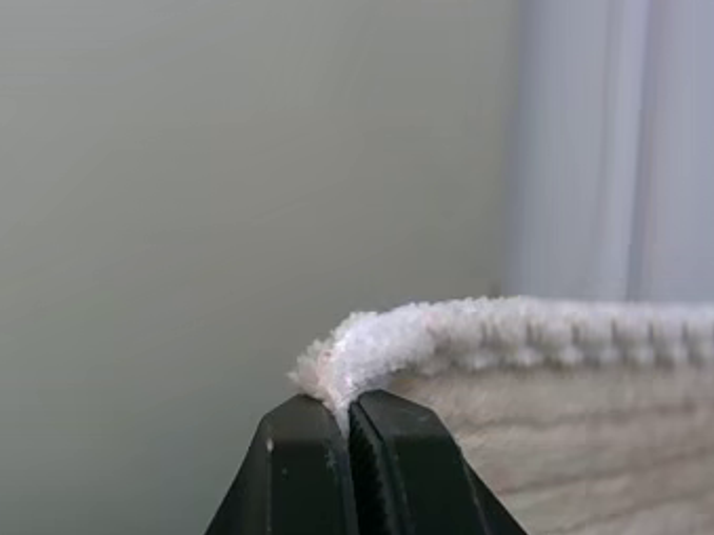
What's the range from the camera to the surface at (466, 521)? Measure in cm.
Looks like 7.0 cm.
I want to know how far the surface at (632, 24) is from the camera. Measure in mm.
Depth: 942 mm.
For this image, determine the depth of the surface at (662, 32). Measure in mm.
It's about 930 mm away.
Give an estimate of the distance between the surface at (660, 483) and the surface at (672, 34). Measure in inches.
Straight line: 34.1 in.
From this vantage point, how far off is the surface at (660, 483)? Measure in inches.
It's roughly 5.8 in from the lens.
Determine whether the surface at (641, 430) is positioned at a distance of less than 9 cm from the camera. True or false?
False
